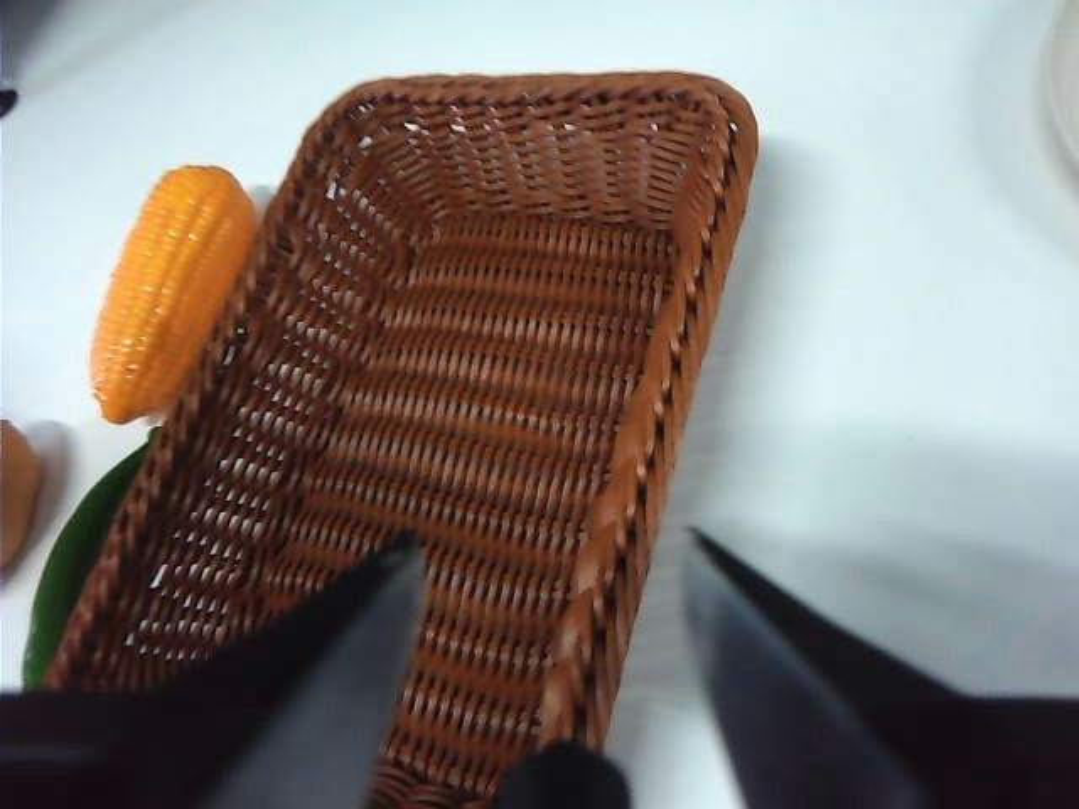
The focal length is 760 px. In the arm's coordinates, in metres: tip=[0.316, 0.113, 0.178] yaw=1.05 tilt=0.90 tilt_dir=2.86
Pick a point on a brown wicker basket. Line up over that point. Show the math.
Brown wicker basket: pixel (456, 353)
Where the gripper would land: (673, 682)
Gap right in the image ≈ -0.084 m
Gap up in the image ≈ 0.136 m
Image right, in the arm's axes = (cos(yaw), sin(yaw)) = (cos(1.05), sin(1.05)) = (0.498, 0.867)
Image up, in the arm's axes = (-sin(yaw), cos(yaw)) = (-0.867, 0.498)
Move = gap right × image right + gap up × image up = -0.084 × (0.498, 0.867) + 0.136 × (-0.867, 0.498) = (-0.160, -0.005) m
Goal = tip + move = (0.316, 0.113) + (-0.160, -0.005) = (0.156, 0.108) m
Length of the move = √((-0.160)² + (-0.005)²) = 0.160 m
Already lined up (within 0.02 m)? 0.160 ≥ 0.02, so no
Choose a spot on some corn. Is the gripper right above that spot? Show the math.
Corn: pixel (189, 243)
Where the gripper would land: (673, 682)
Gap right in the image ≈ -0.206 m
Gap up in the image ≈ 0.192 m
Image right, in the arm's axes = (cos(yaw), sin(yaw)) = (cos(1.05), sin(1.05)) = (0.498, 0.867)
Image up, in the arm's axes = (-sin(yaw), cos(yaw)) = (-0.867, 0.498)
Move = gap right × image right + gap up × image up = -0.206 × (0.498, 0.867) + 0.192 × (-0.867, 0.498) = (-0.269, -0.083) m
Goal = tip + move = (0.316, 0.113) + (-0.269, -0.083) = (0.047, 0.030) m
Length of the move = √((-0.269)² + (-0.083)²) = 0.282 m
Lined up (within 0.02 m)? 0.282 ≥ 0.02, so no
